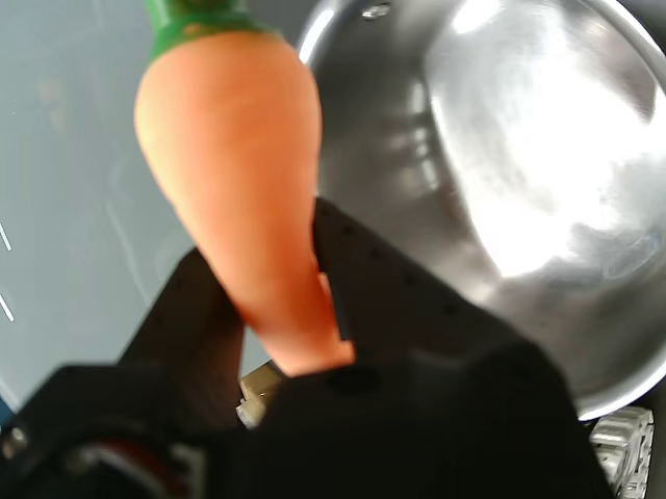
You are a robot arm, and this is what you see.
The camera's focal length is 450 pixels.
How far away from the viewer does the spot at (363, 192) sit?
Answer:
Looks like 261 millimetres.
How distant is the spot at (426, 88) from the spot at (471, 240)?
Answer:
Around 100 millimetres.
Need depth of the spot at (426, 88) from the camera.
Answer:
It's roughly 252 millimetres from the lens.
Please tell me the depth of the spot at (403, 219) as seen from the camera.
Answer:
That's 271 millimetres.
